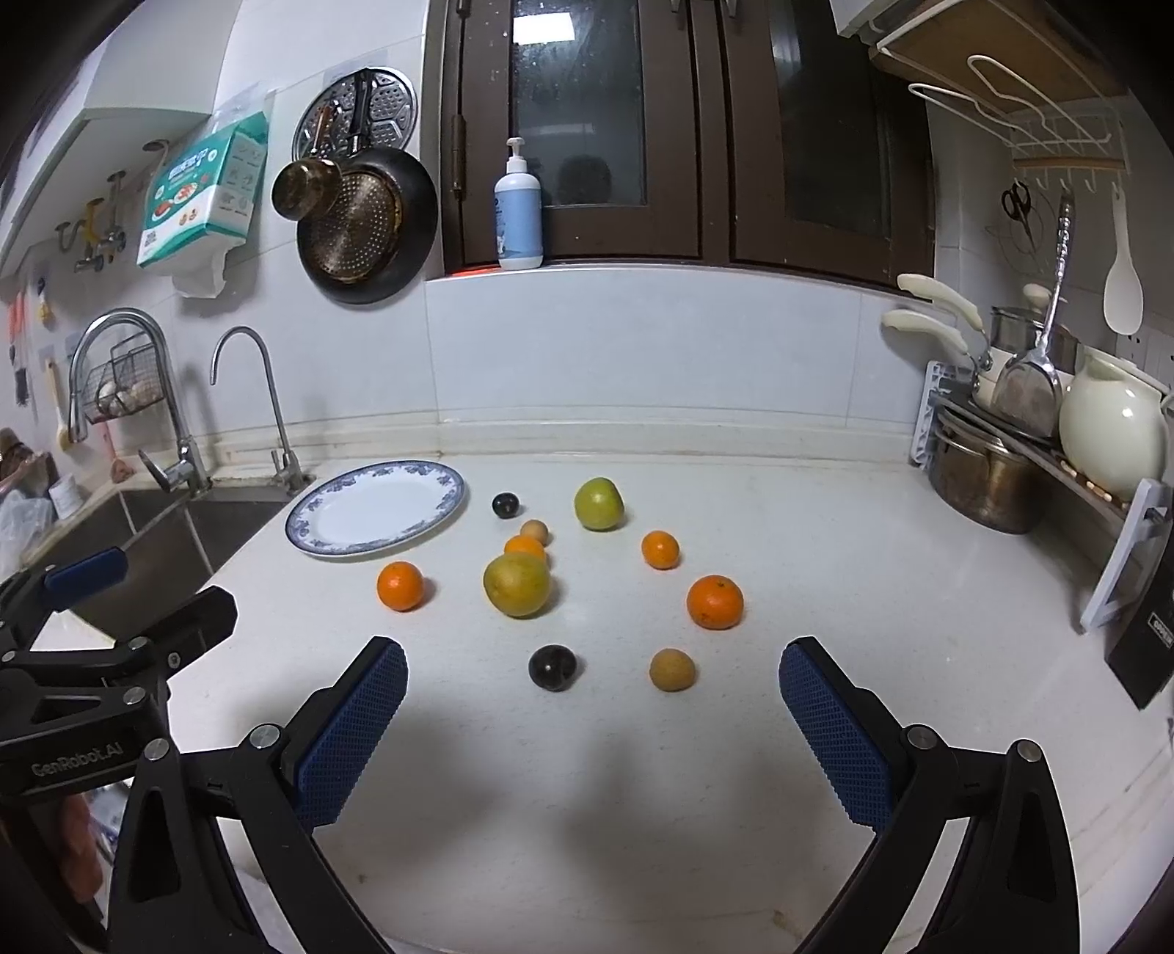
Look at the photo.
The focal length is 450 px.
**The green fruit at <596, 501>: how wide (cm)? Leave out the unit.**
4.6

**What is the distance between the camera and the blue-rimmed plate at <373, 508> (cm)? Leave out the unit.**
49.2

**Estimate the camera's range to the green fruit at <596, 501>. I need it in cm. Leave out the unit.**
42.5

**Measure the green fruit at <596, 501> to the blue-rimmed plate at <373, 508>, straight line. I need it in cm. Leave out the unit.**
27.2

